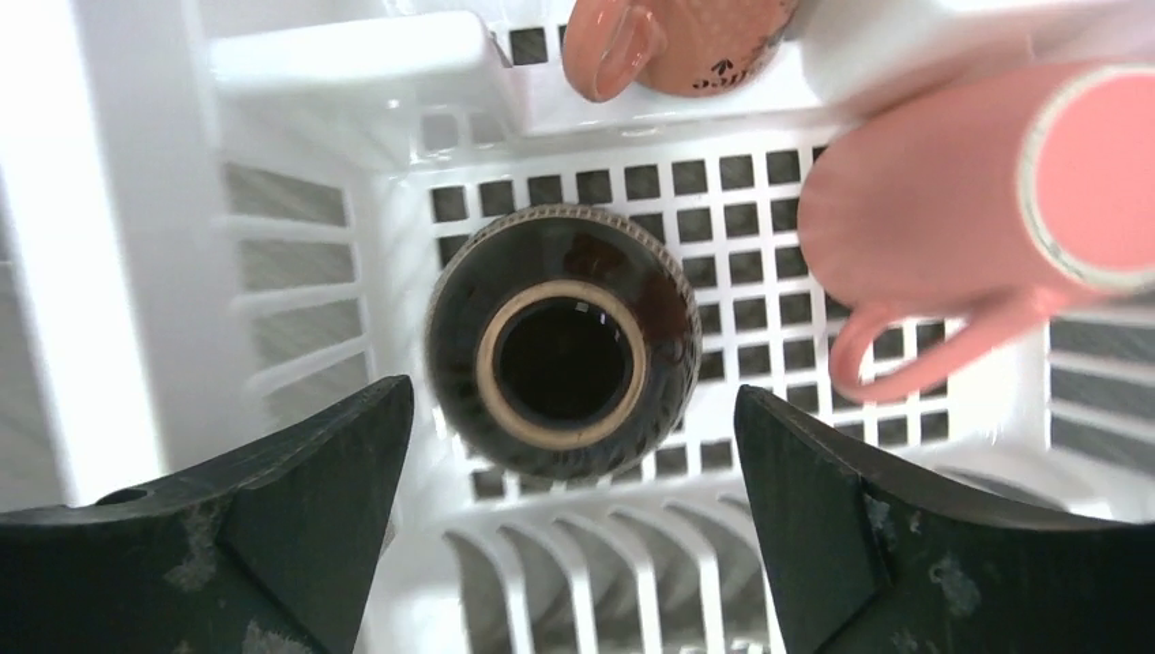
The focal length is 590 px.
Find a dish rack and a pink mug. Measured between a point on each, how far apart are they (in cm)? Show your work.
Dish rack: at (258, 177), depth ~ 16.0 cm
Pink mug: at (975, 207), depth ~ 15.6 cm
Difference across the image ~ 19.4 cm
Depth difference = 16.0 - 15.6 = 0.4 cm
Total distance = sqrt(difference across the image**2 + depth difference**2) = sqrt(19.4**2 + 0.4**2) = 19.4 cm
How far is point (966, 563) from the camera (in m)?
0.06
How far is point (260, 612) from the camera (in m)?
0.08
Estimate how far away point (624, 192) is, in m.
0.24
